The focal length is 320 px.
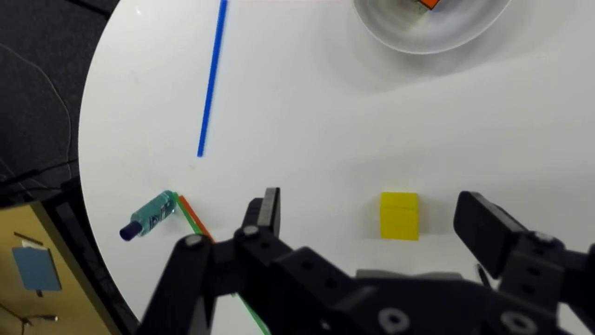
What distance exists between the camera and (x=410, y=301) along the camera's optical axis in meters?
0.078

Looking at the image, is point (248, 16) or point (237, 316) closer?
point (248, 16)

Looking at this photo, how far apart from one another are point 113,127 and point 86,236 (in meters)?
0.592

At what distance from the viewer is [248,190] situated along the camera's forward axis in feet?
1.832

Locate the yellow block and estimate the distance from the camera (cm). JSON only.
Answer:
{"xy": [399, 218], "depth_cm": 43.4}

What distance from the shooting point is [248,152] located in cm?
52.8

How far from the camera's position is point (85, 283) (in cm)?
87.8

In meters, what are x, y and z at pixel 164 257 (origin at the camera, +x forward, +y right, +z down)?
(0.703, -0.282, 0.201)

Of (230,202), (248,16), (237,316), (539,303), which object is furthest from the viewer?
(237,316)

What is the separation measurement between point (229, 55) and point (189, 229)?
35.6 centimetres

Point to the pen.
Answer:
[483, 275]

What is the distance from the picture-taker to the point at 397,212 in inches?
17.07

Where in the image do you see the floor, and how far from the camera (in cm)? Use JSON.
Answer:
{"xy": [28, 102], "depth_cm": 176.8}

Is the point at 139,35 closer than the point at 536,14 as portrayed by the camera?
No

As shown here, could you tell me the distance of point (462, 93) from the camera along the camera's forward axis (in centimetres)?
39.9

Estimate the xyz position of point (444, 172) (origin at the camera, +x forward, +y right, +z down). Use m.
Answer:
(0.441, 0.210, 0.007)

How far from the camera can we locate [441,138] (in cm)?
42.6

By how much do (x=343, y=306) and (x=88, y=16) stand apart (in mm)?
1814

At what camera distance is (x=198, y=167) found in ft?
1.883

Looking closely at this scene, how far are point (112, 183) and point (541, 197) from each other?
737mm
